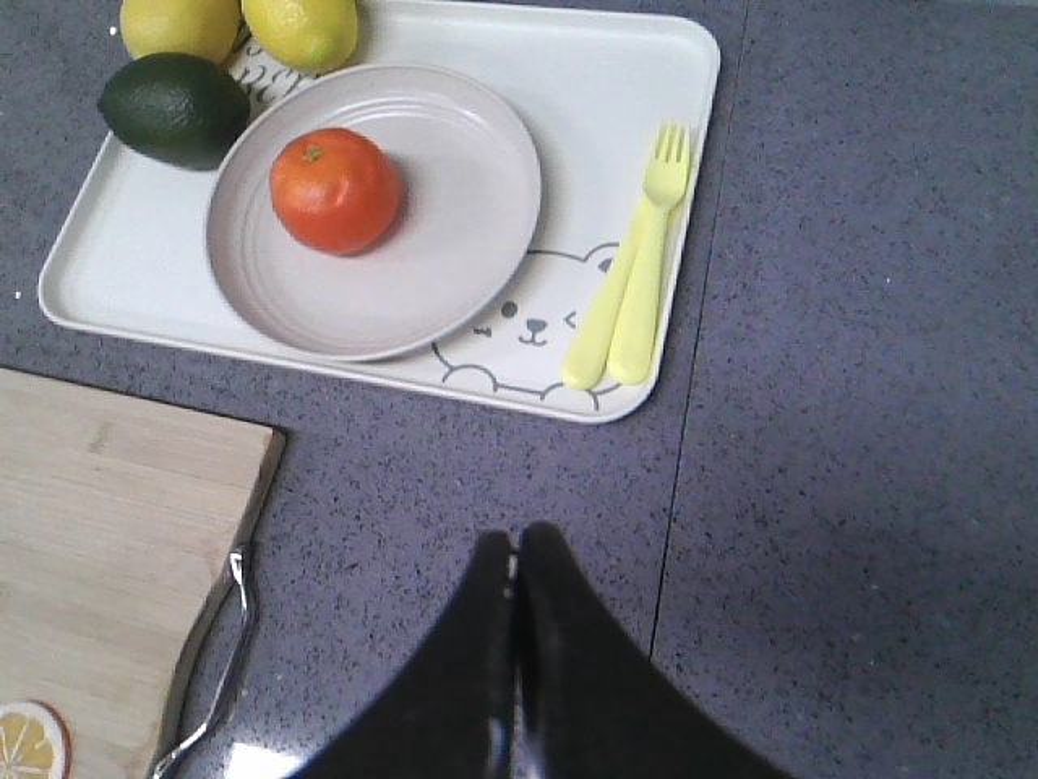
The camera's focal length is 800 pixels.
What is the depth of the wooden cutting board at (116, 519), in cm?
39.2
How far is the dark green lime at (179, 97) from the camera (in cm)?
47.9
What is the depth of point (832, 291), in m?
0.43
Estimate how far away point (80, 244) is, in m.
0.51
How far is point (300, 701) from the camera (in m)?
0.39
